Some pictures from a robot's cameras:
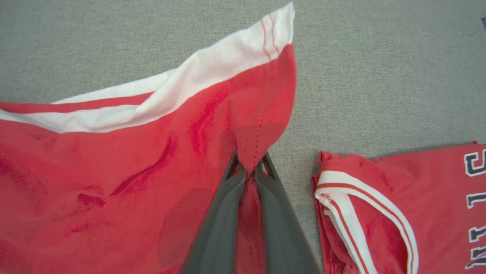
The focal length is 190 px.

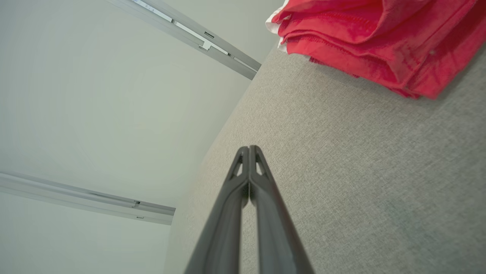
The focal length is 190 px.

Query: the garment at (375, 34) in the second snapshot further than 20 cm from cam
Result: Nope
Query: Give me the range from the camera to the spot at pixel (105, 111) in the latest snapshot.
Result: 73.5 cm
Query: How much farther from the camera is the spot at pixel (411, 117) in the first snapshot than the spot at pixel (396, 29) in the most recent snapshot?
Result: 8.4 cm
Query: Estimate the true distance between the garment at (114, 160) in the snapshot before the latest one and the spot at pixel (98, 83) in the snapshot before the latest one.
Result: 7.8 cm
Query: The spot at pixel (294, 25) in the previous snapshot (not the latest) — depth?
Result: 19.7 cm
